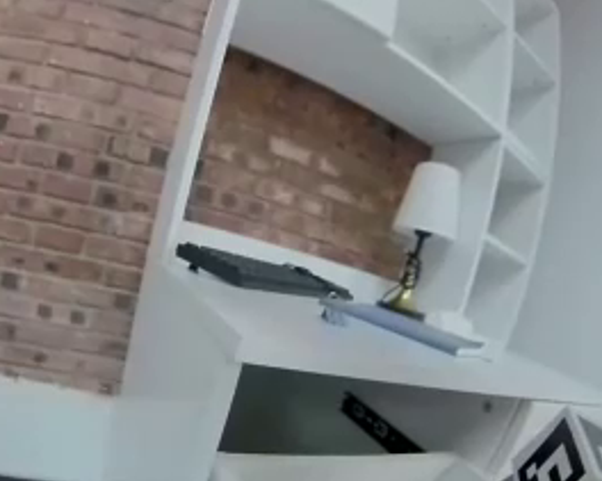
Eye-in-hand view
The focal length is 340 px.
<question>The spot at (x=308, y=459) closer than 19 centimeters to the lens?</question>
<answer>No</answer>
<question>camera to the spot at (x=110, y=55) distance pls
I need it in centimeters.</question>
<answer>Around 69.8 centimeters</answer>
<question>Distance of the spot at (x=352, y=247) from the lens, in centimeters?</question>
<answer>Around 105.0 centimeters</answer>
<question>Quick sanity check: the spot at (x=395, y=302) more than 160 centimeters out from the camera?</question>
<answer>No</answer>
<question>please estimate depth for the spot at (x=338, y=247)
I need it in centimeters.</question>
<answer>Around 102.6 centimeters</answer>
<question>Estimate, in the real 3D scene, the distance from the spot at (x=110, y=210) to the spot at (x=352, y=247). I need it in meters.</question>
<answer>Around 0.673 meters</answer>
